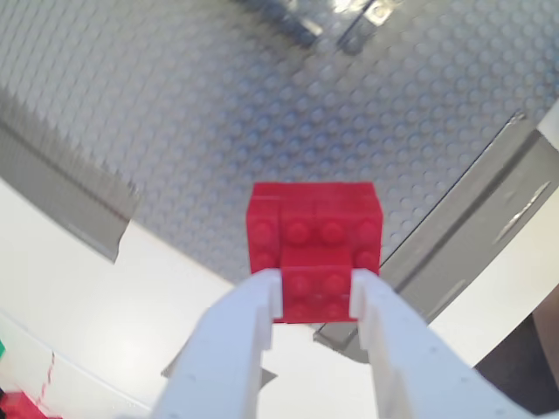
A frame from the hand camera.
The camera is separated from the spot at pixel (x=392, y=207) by 21.8 centimeters.
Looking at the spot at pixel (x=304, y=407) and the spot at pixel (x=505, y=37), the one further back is the spot at pixel (x=304, y=407).
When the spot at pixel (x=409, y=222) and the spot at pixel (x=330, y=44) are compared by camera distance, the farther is the spot at pixel (x=409, y=222).
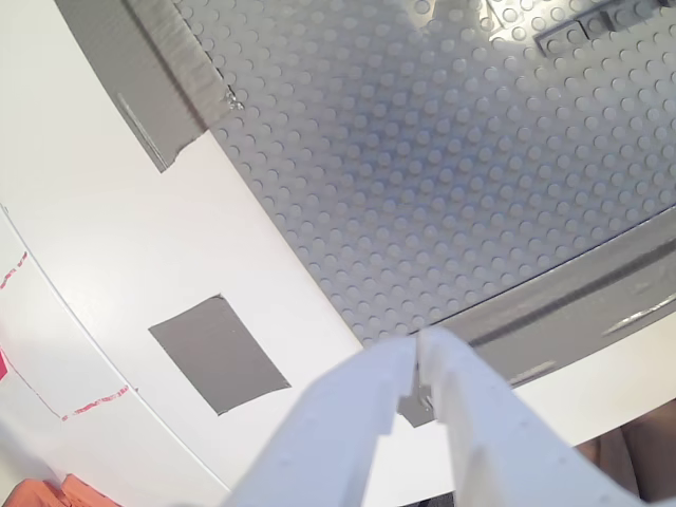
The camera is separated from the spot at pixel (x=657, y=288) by 21.5 centimeters.
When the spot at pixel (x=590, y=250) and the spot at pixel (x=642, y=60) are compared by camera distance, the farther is the spot at pixel (x=590, y=250).
